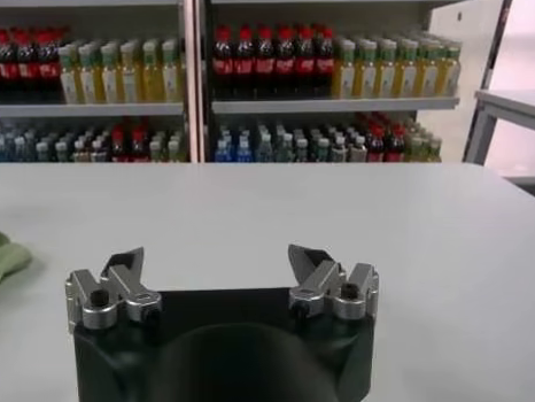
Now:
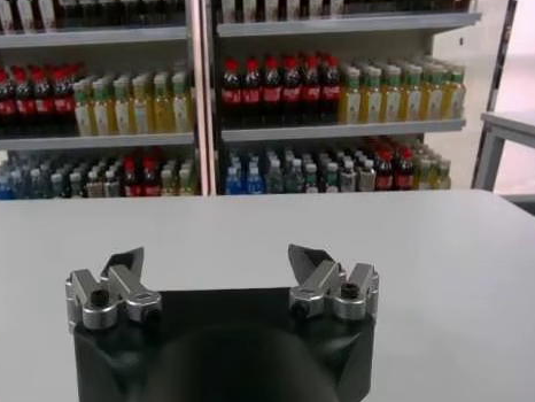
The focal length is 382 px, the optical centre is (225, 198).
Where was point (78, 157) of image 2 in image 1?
[64, 127]
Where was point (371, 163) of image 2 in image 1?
[362, 140]
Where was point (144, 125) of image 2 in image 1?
[132, 94]
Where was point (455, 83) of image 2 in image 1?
[450, 59]
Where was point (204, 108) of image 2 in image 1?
[195, 79]
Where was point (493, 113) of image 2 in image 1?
[487, 91]
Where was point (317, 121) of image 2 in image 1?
[310, 95]
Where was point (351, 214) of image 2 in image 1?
[340, 186]
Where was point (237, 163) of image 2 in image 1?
[227, 136]
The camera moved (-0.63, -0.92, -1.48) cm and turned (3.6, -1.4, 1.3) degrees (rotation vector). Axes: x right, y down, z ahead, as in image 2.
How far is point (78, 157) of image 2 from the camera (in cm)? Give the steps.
Same point in image 1: (64, 127)
Lens distortion: small
Without the rotation = (64, 127) rotated by (-3.6, 1.4, -1.3) degrees = (75, 156)
Shift in x = 75 - 78 = -3 px, too small to triangulate
Depth ≈ 168.0 cm
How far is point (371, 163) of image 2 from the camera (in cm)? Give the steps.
Same point in image 1: (362, 140)
Lens distortion: small
Without the rotation = (362, 140) rotated by (-3.6, 1.4, -1.3) degrees = (370, 161)
Shift in y = 161 - 163 = -2 px, too small to triangulate
Depth ≈ 141.8 cm
